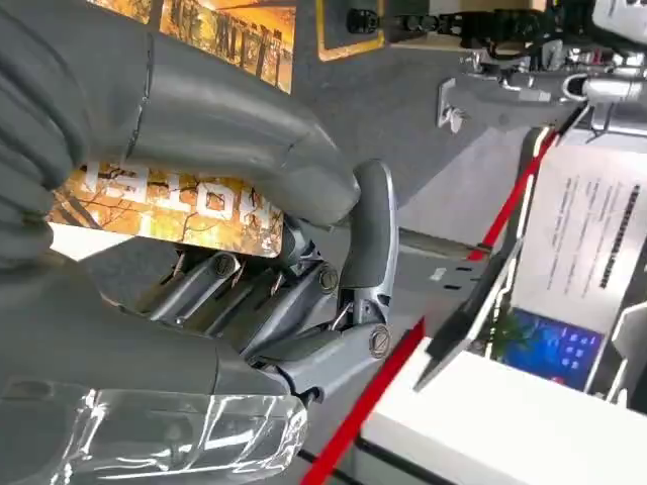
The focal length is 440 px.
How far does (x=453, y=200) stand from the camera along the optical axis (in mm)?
4201

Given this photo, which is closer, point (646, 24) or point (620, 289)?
point (646, 24)

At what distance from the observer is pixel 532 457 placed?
274.0cm

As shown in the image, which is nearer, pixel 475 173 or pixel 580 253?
pixel 475 173

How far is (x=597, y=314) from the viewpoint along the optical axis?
6539mm

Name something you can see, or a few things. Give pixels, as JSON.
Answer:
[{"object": "card", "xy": [178, 207]}]

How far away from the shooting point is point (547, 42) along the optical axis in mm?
1678

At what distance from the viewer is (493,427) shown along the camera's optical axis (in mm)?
2946

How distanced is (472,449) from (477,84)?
267.2 centimetres

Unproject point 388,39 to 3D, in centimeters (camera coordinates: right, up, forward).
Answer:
(36.6, 113.0, 241.2)

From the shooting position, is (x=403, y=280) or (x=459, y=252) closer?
(x=403, y=280)

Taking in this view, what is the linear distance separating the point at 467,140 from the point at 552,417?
8.269 ft

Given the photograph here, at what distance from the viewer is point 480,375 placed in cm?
330.7

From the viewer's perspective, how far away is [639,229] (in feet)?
19.470

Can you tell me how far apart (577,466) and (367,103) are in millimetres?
2598

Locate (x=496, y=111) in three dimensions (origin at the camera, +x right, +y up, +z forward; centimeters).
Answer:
(127.9, 96.6, 313.2)

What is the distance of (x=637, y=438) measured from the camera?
8.807ft

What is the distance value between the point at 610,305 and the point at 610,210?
4.929ft
